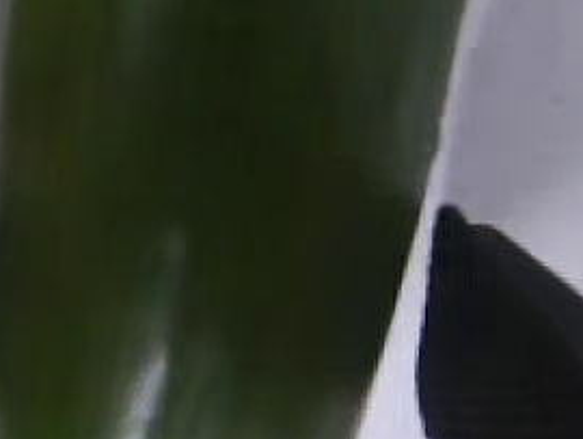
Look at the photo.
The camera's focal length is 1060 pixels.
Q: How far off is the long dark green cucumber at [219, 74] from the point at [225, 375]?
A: 1.2 in or so.
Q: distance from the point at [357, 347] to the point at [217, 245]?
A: About 0.9 in.
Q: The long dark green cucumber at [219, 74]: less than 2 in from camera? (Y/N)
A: N.
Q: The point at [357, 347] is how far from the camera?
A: Around 4.5 in.
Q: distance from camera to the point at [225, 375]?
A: Approximately 4.1 in.
